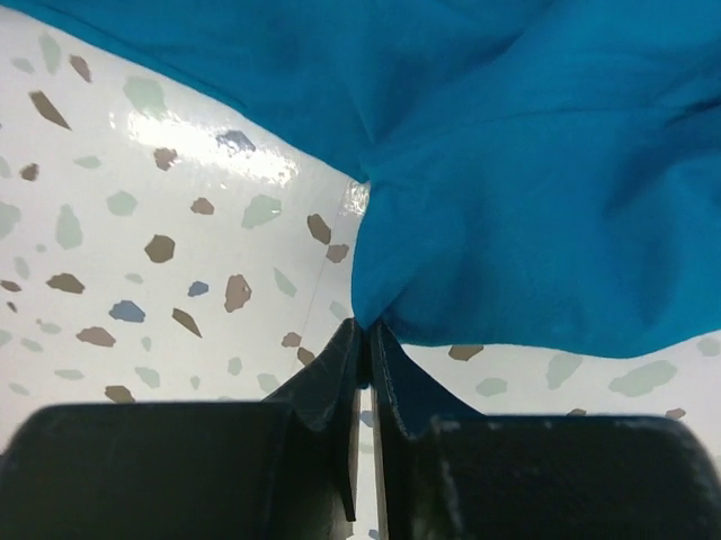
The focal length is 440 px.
1. What's the depth to the spot at 284,372 (centimetres)? No need to be exact. Just the number.
22
2. Compare the spot at 254,291 with the spot at 661,93: which one is closer to the camera?
spot at 661,93
3. What distance separates the spot at 227,261 from the camera (centimetres)? No need to be exact. Just the number.
20
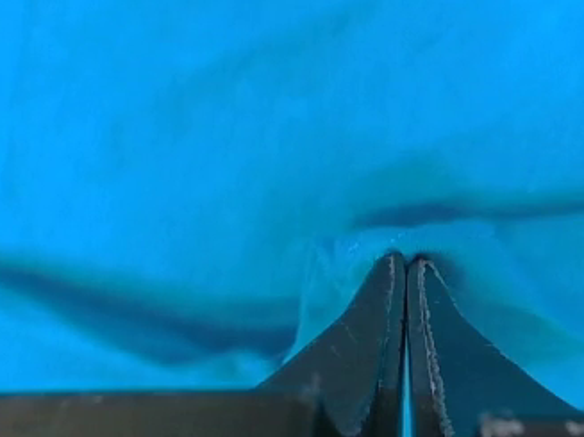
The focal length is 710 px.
4. What's the depth to the spot at 550,197 (centimetres)? No need to be exact. Just the number.
17
5. Compare the spot at 183,266 with the spot at 368,291: which one is closer to the camera?
spot at 368,291
6. What distance separates the spot at 563,250 from the camera (centimetres)? No need to be exact. Just the number.
17
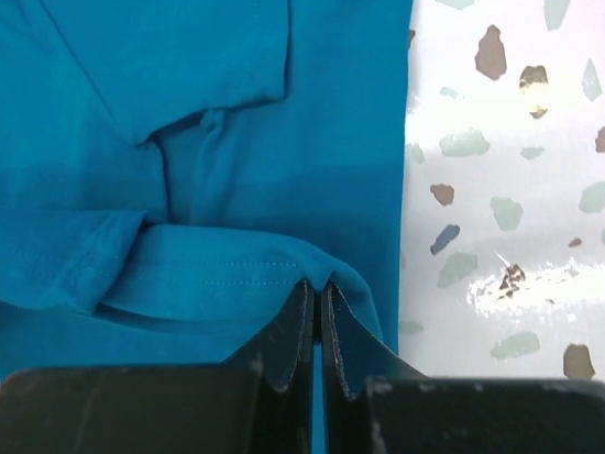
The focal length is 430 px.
7. What's the depth to the spot at 240,65 (centimetres)? No need to be exact. Just the number.
19
8. Compare the spot at 125,180 with the spot at 531,344: which one is closer to the camera?
spot at 531,344
9. What distance separates the spot at 183,132 from the camera (centimetres)? No need to be exact. Just the number.
21
